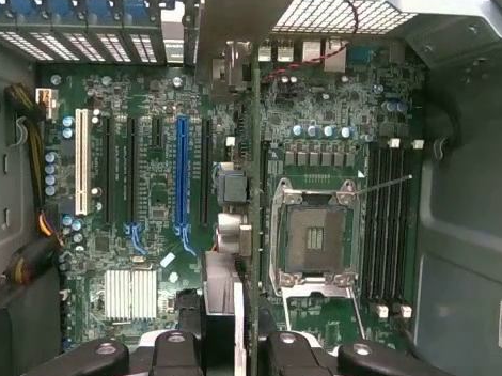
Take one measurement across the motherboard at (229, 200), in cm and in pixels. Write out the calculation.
Actual size ≈ 31.3 cm
Opposite edges: (48, 206), (417, 194)
Apparent size = √((417 − 48)² + (206 − 194)²) = 369 px
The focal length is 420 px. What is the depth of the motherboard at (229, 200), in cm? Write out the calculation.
Depth = focal length × actual size ÷ apparent size = 420 × 31.3 ÷ 369 = 35.6 cm
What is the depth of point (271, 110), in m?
0.354
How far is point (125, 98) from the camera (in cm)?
34.9
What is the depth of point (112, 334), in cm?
36.2
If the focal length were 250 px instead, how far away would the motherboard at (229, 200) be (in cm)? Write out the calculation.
Depth = focal length × actual size ÷ apparent size = 250 × 31.3 ÷ 369 = 21.2 cm
